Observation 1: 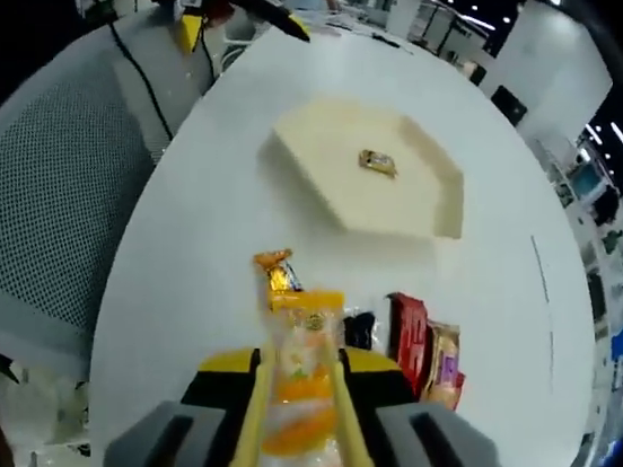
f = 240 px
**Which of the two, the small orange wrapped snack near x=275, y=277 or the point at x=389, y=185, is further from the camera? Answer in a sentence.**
I'd go with the point at x=389, y=185.

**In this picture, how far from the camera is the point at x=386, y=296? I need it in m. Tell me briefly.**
Estimated at 0.177m.

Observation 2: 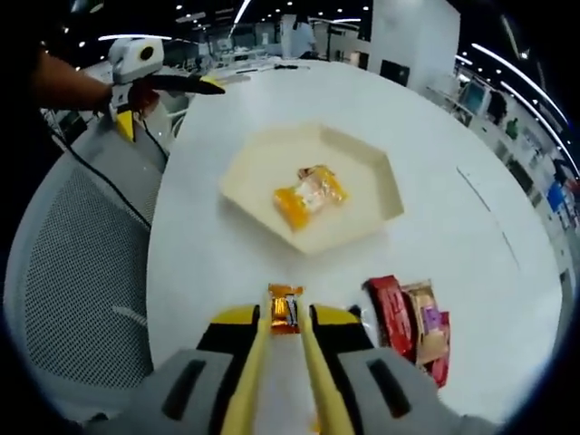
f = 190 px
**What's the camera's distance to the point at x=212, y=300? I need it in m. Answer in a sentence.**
It's roughly 0.157m from the lens.

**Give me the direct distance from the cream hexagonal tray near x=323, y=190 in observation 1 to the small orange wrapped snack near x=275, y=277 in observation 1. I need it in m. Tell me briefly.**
Just about 0.074m.

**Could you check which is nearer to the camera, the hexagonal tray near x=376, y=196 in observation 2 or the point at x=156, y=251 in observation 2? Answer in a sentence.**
That's the point at x=156, y=251 in observation 2.

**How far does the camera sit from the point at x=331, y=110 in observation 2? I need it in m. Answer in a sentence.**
It's about 0.401m away.

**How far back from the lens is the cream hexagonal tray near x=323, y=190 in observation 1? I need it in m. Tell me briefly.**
0.177m or so.

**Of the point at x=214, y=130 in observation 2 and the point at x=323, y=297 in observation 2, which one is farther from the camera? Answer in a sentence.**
It's the point at x=214, y=130 in observation 2.

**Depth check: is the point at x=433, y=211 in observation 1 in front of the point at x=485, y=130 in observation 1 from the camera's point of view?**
yes

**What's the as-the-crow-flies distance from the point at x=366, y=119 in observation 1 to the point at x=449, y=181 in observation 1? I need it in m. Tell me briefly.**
Around 0.131m, point to point.

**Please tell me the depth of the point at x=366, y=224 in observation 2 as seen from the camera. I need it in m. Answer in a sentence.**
It's 0.194m away.

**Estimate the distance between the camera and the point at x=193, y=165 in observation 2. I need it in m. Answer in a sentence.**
The point at x=193, y=165 in observation 2 sits about 0.275m away.

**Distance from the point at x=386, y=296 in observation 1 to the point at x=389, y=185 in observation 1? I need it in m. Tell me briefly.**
0.116m

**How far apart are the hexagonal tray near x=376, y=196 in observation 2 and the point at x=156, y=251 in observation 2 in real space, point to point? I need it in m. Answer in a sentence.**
They're about 0.276m apart.

